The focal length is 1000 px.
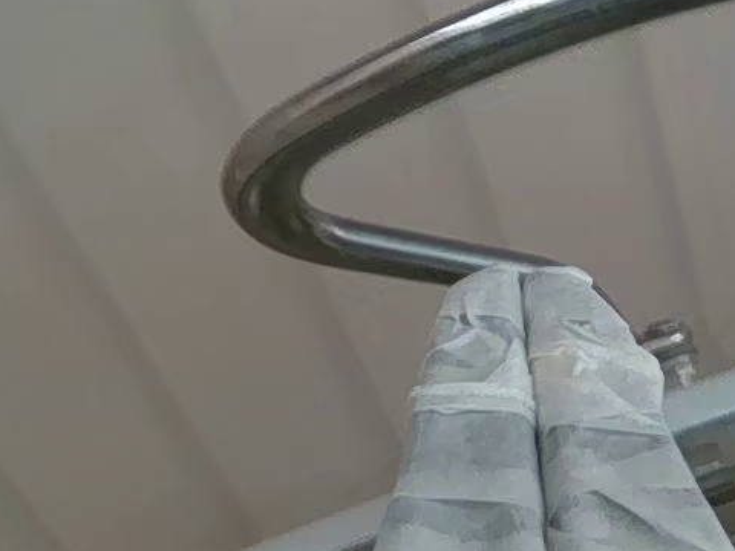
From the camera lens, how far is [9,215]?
0.36 m

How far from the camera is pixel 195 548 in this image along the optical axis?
0.44 meters

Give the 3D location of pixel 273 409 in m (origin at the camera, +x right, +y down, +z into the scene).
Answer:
(-0.039, 0.057, 0.419)

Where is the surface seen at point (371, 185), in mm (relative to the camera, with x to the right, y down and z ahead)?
(2, -33, 383)

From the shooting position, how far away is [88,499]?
1.377 ft

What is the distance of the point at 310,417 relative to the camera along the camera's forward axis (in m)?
0.42

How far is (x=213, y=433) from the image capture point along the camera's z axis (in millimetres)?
418

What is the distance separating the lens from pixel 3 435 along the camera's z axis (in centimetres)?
39.8

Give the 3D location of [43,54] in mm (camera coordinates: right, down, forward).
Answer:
(-105, -71, 341)

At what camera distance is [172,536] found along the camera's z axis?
438mm

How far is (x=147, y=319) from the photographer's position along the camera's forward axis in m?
0.39

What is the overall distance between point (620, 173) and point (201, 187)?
0.540ft

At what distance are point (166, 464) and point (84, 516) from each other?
0.04 metres

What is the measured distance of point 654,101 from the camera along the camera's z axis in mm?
389
